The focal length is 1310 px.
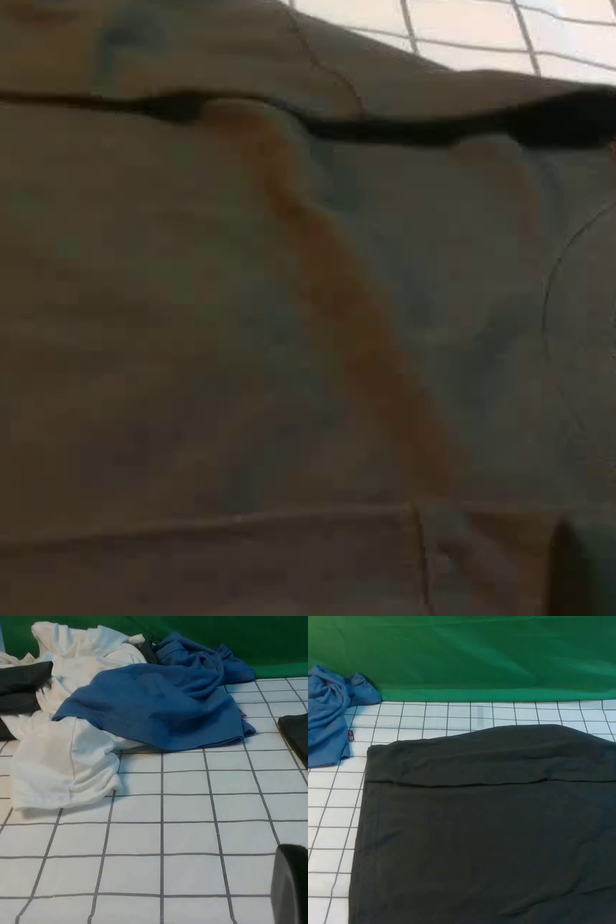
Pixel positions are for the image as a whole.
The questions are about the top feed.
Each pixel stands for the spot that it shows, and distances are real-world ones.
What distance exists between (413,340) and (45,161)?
12.6cm

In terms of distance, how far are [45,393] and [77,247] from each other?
0.195 ft

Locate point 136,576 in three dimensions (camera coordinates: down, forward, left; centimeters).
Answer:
(5.7, 28.1, 3.7)

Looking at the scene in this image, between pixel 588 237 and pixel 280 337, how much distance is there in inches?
4.82

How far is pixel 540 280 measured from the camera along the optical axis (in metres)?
0.397

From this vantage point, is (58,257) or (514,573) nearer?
(514,573)

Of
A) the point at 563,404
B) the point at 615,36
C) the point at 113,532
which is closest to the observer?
the point at 113,532

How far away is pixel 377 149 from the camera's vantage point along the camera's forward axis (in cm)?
43.8

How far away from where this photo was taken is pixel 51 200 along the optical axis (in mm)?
379

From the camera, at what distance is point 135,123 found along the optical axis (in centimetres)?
42.0

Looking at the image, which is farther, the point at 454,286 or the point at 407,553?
the point at 454,286

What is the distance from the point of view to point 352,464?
320mm

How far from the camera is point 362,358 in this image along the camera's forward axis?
35.1cm

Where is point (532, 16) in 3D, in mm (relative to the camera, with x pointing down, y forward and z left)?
(-121, 542, -93)

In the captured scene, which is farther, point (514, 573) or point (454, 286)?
point (454, 286)

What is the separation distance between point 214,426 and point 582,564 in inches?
8.79

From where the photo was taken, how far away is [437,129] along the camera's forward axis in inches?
17.65

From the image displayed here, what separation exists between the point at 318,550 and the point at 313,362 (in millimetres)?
63

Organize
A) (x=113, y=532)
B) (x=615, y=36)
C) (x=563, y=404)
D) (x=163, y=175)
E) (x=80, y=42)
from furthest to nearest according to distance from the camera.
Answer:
(x=615, y=36) > (x=80, y=42) > (x=163, y=175) > (x=563, y=404) > (x=113, y=532)

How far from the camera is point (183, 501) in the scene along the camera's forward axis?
0.300m

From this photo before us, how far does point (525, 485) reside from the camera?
1.070 feet

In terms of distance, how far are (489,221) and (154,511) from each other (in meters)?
0.169

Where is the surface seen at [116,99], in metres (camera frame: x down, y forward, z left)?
(-0.068, 0.425, 0.063)
